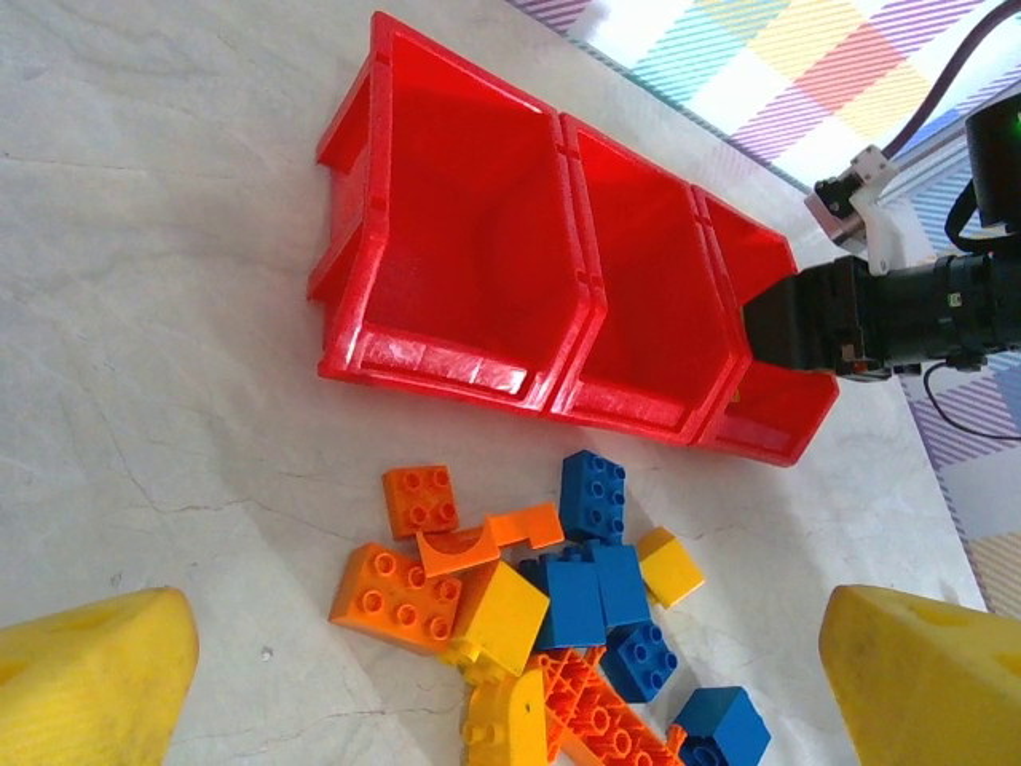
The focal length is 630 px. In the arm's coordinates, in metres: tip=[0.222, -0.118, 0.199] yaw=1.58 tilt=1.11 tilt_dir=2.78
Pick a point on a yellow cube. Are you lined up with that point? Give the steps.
Yellow cube: pixel (672, 575)
Spot straight below the gripper: (198, 699)
Offset right in the image ~ 0.237 m
Offset up in the image ~ 0.071 m
Image right, in the arm's axes = (cos(yaw), sin(yaw)) = (cos(1.58), sin(1.58)) = (-0.009, 1.000)
Image up, in the arm's axes = (-sin(yaw), cos(yaw)) = (-1.000, -0.009)
Move = offset right * image right + offset up * image up = 0.237 * (-0.009, 1.000) + 0.071 * (-1.000, -0.009) = (-0.073, 0.236) m
New position = tip + move = (0.222, -0.118) + (-0.073, 0.236) = (0.149, 0.118) m
Length of the move = sqrt((-0.073)**2 + 0.236**2) = 0.247 m
Lined up (within 0.02 m)? 0.247 >= 0.02, so no
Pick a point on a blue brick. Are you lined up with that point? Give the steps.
Blue brick: pixel (591, 479)
Spot straight below the gripper: (198, 699)
Offset right in the image ~ 0.178 m
Offset up in the image ~ 0.116 m
Image right, in the arm's axes = (cos(yaw), sin(yaw)) = (cos(1.58), sin(1.58)) = (-0.009, 1.000)
Image up, in the arm's axes = (-sin(yaw), cos(yaw)) = (-1.000, -0.009)
Move = offset right * image right + offset up * image up = 0.178 * (-0.009, 1.000) + 0.116 * (-1.000, -0.009) = (-0.118, 0.177) m
New position = tip + move = (0.222, -0.118) + (-0.118, 0.177) = (0.104, 0.059) m
Length of the move = sqrt((-0.118)**2 + 0.177**2) = 0.213 m
Lined up (within 0.02 m)? 0.213 >= 0.02, so no
